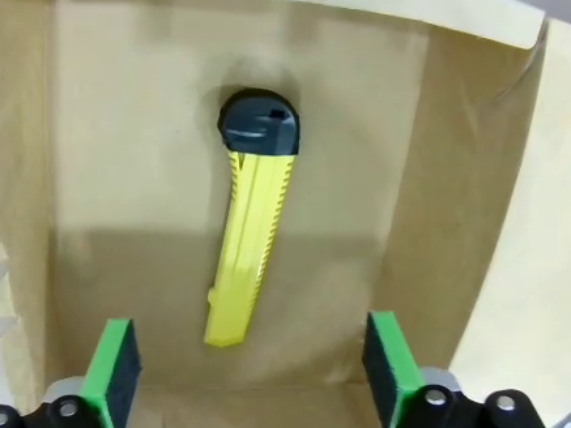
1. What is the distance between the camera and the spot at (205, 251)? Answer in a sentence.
From where the picture was taken, the spot at (205, 251) is about 0.238 m away.
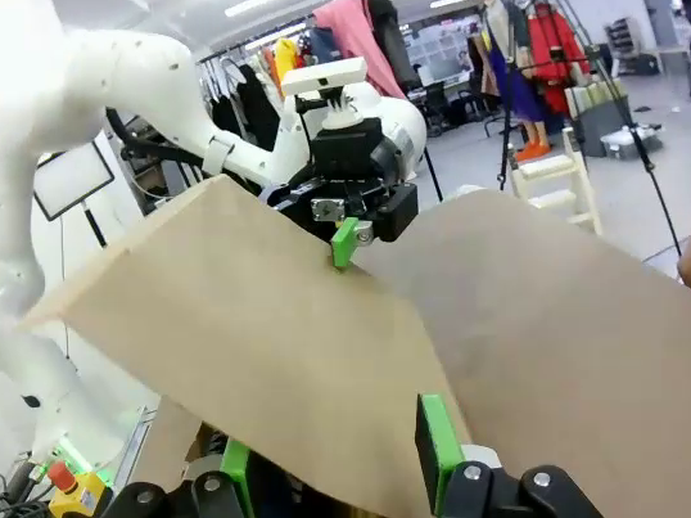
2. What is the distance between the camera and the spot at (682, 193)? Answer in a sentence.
From where the picture was taken, the spot at (682, 193) is about 2.206 m away.
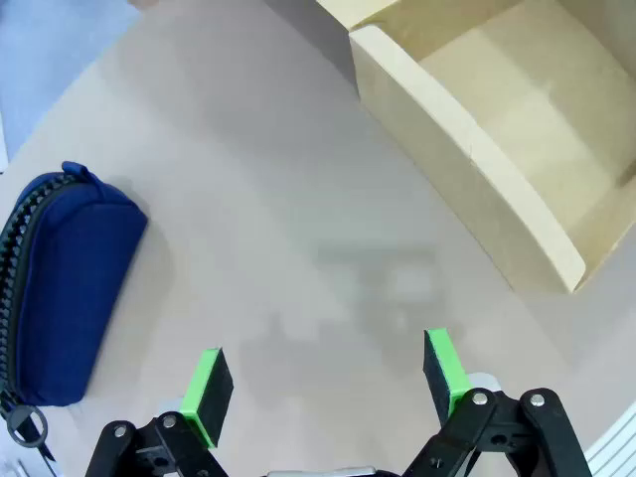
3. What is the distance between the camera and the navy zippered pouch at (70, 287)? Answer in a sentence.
From where the picture was taken, the navy zippered pouch at (70, 287) is about 0.225 m away.
